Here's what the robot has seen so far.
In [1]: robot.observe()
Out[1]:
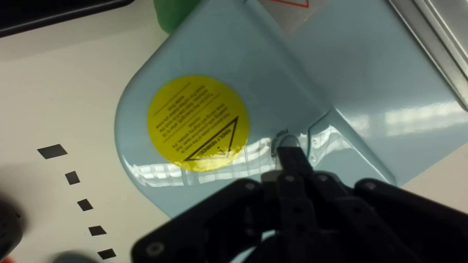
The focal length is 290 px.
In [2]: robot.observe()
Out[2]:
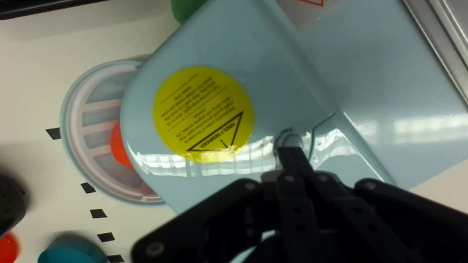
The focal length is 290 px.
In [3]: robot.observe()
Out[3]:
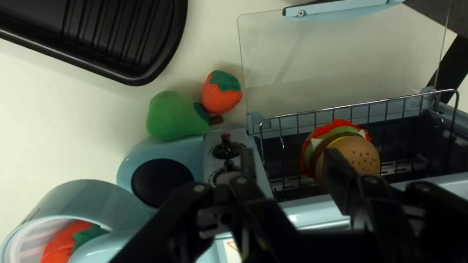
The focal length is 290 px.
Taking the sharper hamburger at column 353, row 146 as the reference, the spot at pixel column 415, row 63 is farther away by 11.9 cm.
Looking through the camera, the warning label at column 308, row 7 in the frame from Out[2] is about 15.7 cm away.
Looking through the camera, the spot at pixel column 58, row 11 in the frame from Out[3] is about 33.7 cm away.
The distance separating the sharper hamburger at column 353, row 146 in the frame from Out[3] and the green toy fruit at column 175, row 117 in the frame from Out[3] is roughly 20.2 cm.
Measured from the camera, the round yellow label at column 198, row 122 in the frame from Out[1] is 18.0 cm away.
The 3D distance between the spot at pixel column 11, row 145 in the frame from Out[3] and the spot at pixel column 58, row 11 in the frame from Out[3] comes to 20.6 cm.
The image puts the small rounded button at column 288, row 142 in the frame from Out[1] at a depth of 17.9 cm.
